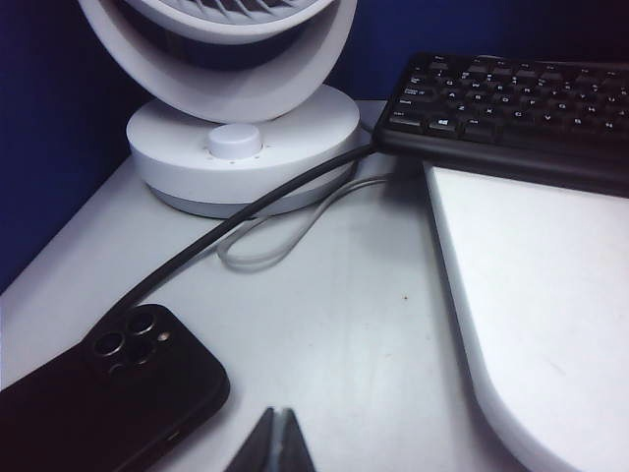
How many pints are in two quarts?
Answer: Four pints.
So how far away from us is the white fan at (241, 147) in this picture? (Unit: centimeters) Leave out the unit.
Answer: 32.3
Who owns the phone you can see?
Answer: I can't tell who owns it from the photo.
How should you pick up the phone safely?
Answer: Grip it gently by its side edges, keeping pressure off the camera lenses.
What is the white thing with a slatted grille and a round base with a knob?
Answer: A fan.
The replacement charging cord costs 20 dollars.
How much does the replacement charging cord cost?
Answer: 20 dollars.
